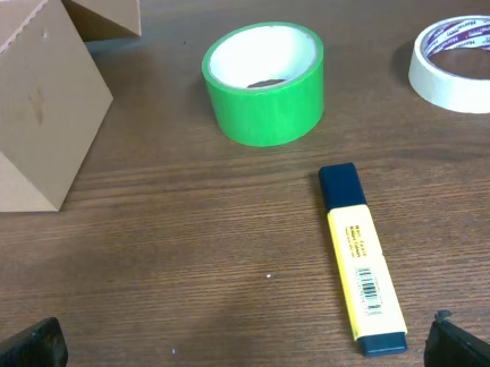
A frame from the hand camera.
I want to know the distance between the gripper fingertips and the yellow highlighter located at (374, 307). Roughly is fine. 11 centimetres
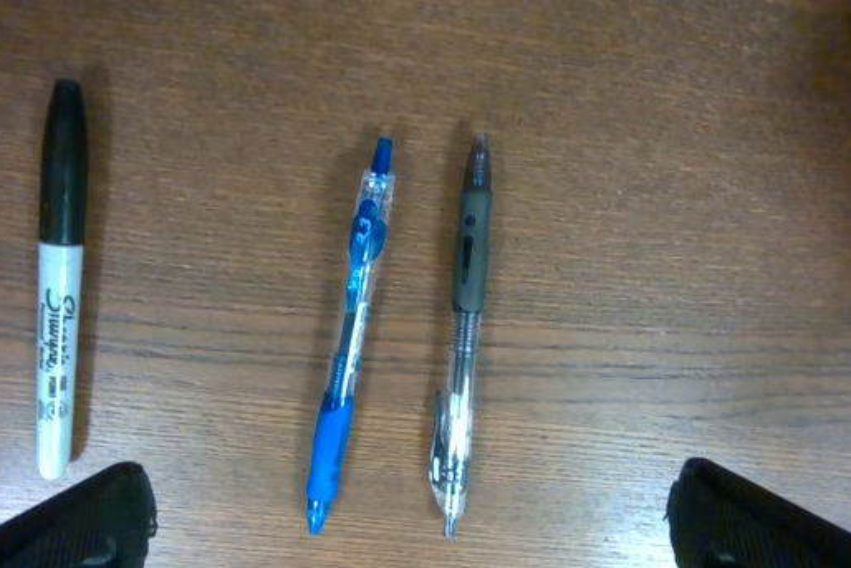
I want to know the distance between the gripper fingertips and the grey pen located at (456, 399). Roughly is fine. 10 centimetres
